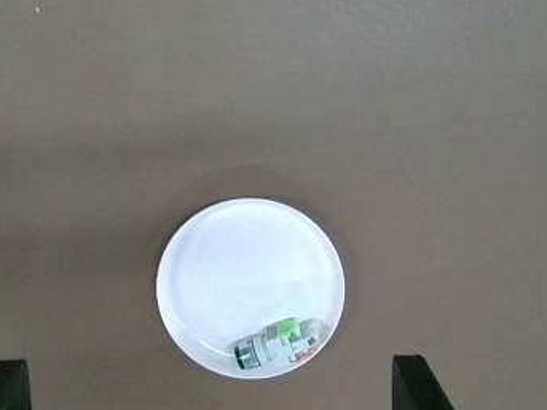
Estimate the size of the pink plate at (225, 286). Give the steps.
Real size ≈ 18.6 cm
Opposite edges: (157, 288), (345, 288)
Size in the image = 345 − 157 = 188 px
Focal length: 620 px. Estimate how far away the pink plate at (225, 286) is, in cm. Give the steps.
Depth = focal length × real size ÷ size in the image = 620 × 18.6 ÷ 188 = 61.3 cm
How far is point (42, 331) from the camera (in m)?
0.630
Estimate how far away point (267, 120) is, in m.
0.599
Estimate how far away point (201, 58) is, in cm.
59.3
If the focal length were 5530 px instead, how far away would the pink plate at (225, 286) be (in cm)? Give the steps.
Depth = focal length × real size ÷ size in the image = 5530 × 18.6 ÷ 188 = 547.1 cm
